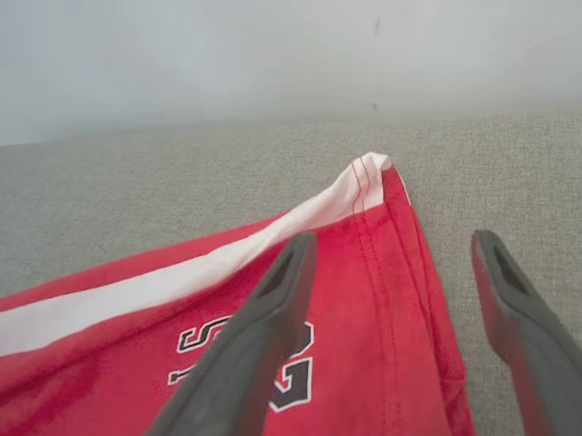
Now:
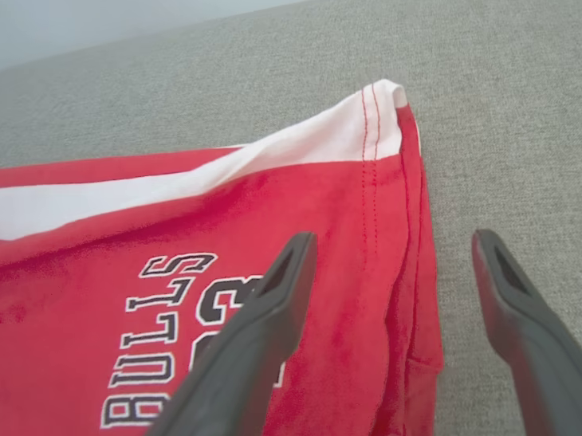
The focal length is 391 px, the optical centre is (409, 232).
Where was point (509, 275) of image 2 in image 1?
on the gripper
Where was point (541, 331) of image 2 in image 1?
on the gripper
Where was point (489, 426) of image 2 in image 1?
out of view
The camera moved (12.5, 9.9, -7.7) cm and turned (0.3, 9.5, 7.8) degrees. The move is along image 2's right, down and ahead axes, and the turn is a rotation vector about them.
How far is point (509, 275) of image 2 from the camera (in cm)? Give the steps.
Match in image 1: it moves with the camera, so can't triangulate
Estimated depth ~ 9.7 cm
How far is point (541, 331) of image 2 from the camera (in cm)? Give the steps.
Match in image 1: it moves with the camera, so can't triangulate
Estimated depth ~ 8.0 cm
